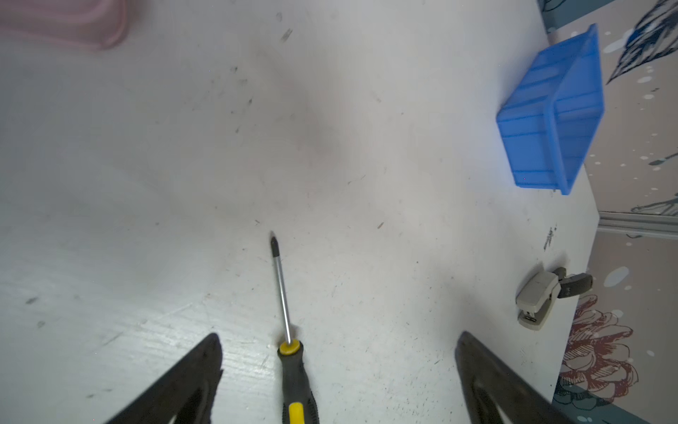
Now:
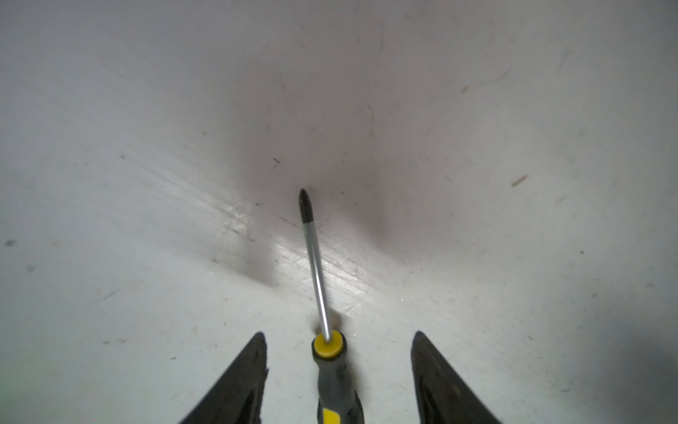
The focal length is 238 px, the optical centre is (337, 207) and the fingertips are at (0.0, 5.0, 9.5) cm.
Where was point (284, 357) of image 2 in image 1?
[252, 378]
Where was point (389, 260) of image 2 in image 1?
[323, 279]
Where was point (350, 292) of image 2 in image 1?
[301, 307]
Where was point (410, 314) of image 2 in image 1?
[338, 317]
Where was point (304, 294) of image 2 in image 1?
[271, 313]
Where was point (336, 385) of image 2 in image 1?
[298, 378]
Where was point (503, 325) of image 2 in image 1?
[392, 317]
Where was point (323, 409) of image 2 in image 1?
[289, 406]
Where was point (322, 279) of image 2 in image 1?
[283, 298]
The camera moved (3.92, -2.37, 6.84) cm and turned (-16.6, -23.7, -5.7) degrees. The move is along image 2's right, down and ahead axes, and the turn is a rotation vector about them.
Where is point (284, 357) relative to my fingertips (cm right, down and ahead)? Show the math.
In image 1: (252, 378)
Lens distortion: small
With the camera's turn undone = (252, 378) rotated by (16.6, 23.7, 5.7) degrees = (348, 280)
Parallax in y = 280 − 357 = -77 px
Pixels from centre = 280 − 207 = 73 px
Depth = (focal length × move down − pixels from centre × move ahead) / parallax = (238 × (-2.37) − 73 × 6.84) / (-77) = (-564.06 − 499.32) / (-77) = -1063.38 / (-77) = 13.8 cm
Right of the camera ≈ -3.1 cm
Down from the camera ≈ 8.1 cm
From the fingertips = (right, down, depth) − fingertips = (-3.1, 8.1, 13.8) − (0.0, 5.0, 9.5) = (-3.1, 3.1, 4.3) cm
Would the fingertips close on that exact spot? no
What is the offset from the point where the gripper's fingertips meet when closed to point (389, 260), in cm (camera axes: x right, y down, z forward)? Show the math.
In image 1: (323, 279)
Lens distortion: small
With the camera's turn undone = (323, 279) rotated by (16.6, 23.7, 5.7) degrees = (420, 212)
Parallax in y = 212 − 260 = -48 px
Pixels from centre = 212 − 207 = 5 px
Depth = (focal length × move down − pixels from centre × move ahead) / parallax = (238 × (-2.37) − 5 × 6.84) / (-48) = (-564.06 − 34.2) / (-48) = -598.26 / (-48) = 12.5 cm
Right of the camera ≈ 2.7 cm
Down from the camera ≈ 2.6 cm
From the fingertips = (right, down, depth) − fingertips = (2.7, 2.6, 12.5) − (0.0, 5.0, 9.5) = (2.7, -2.4, 3.0) cm
Would the fingertips close on that exact spot? no
